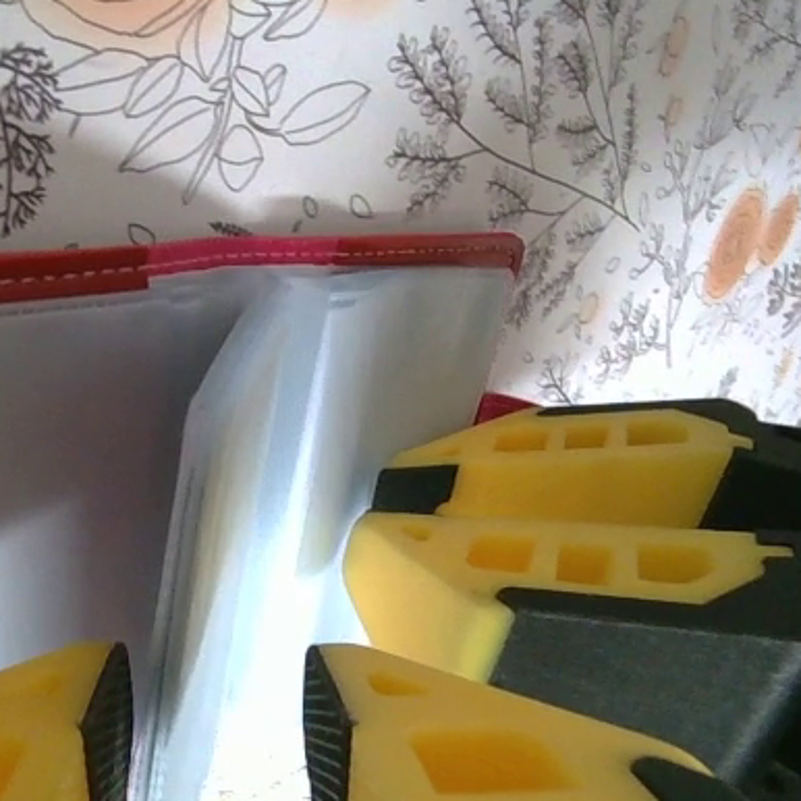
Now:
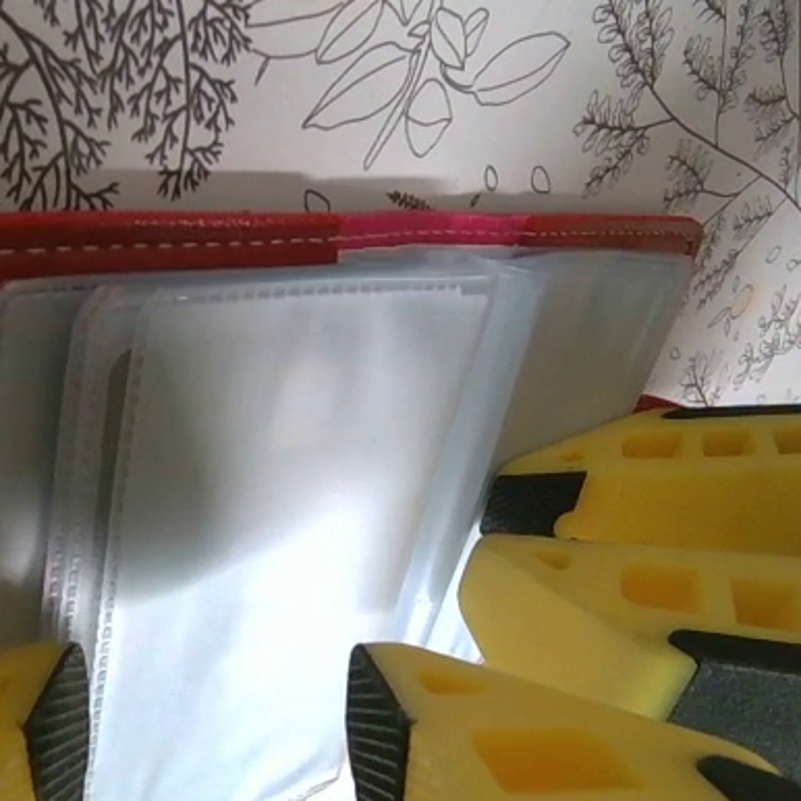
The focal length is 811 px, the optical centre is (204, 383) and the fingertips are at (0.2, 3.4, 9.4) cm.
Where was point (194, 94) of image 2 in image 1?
[13, 148]
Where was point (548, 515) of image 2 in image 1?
[428, 500]
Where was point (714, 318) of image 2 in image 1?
[563, 324]
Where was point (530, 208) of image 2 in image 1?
[351, 231]
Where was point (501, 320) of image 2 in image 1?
[330, 330]
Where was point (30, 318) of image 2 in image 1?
out of view
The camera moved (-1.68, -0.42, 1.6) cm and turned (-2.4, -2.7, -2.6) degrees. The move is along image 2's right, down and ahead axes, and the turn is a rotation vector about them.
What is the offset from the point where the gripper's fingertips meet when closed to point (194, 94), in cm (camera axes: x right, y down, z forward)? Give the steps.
Same point in image 1: (13, 148)
Lens distortion: small
Corrected for the turn = (13, 148) rotated by (2.4, 2.7, 2.6) degrees = (62, 106)
Disparity in x = 62 - 194 = -132 px
Pixels from centre = 62 - 204 = -142 px
Depth = (focal length * move right - pixels from centre * move ahead) / disparity = (811 * (-1.68) - (-142) * 1.6) / (-132) = (-1362.48 - (-227.2)) / (-132) = -1135.28 / (-132) = 8.6 cm
Right of the camera = (x - centre x) * depth / focal length = (194 - 204) * 8.6 / 811 = -0.1 cm
Down from the camera = (y - centre y) * depth / focal length = (94 - 383) * 8.6 / 811 = -3.1 cm
From the fingertips = (right, down, depth) - fingertips = (-0.1, -3.1, 8.6) - (0.2, 3.4, 9.4) = (-0.3, -6.5, -0.8) cm
Between the fingers? no
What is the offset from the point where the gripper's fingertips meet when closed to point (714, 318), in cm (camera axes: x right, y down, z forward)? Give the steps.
Same point in image 1: (563, 324)
Lens distortion: small
Corrected for the turn = (563, 324) rotated by (2.4, 2.7, 2.6) degrees = (614, 306)
Disparity in x = 614 - 714 = -100 px
Pixels from centre = 614 - 204 = 410 px
Depth = (focal length * move right - pixels from centre * move ahead) / disparity = (811 * (-1.68) - 410 * 1.6) / (-100) = (-1362.48 - 656) / (-100) = -2018.48 / (-100) = 20.2 cm
Right of the camera ~ 12.9 cm
Down from the camera ~ -1.6 cm
From the fingertips = (right, down, depth) - fingertips = (12.9, -1.6, 20.2) - (0.2, 3.4, 9.4) = (12.7, -5.0, 10.8) cm
Between the fingers? no
